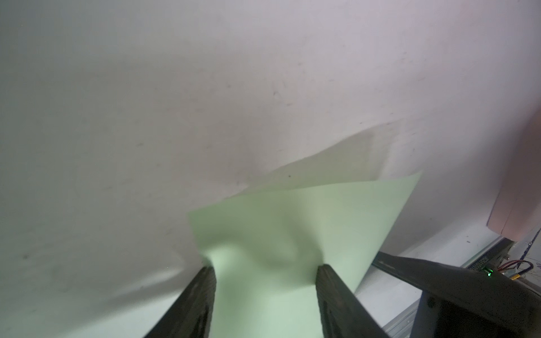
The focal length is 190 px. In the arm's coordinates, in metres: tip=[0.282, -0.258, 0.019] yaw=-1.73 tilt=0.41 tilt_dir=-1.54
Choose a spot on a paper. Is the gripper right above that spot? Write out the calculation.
Paper: at (277, 258)
Where the gripper would land: (259, 255)
Error right in the image ≈ 0.011 m
Error up in the image ≈ -0.005 m
Image right, in the arm's axes = (cos(yaw), sin(yaw)) = (cos(-1.73), sin(-1.73)) = (-0.159, -0.987)
Image up, in the arm's axes = (-sin(yaw), cos(yaw)) = (0.987, -0.159)
Move = error right · image right + error up · image up = 0.011 · (-0.159, -0.987) + (-0.005) · (0.987, -0.159) = (-0.007, -0.010) m
New position = tip + move = (0.282, -0.258) + (-0.007, -0.010) = (0.275, -0.268) m
Length of the move = √((-0.007)² + (-0.010)²) = 0.012 m
Lined up (within 0.02 m)? 0.012 < 0.02, so yes
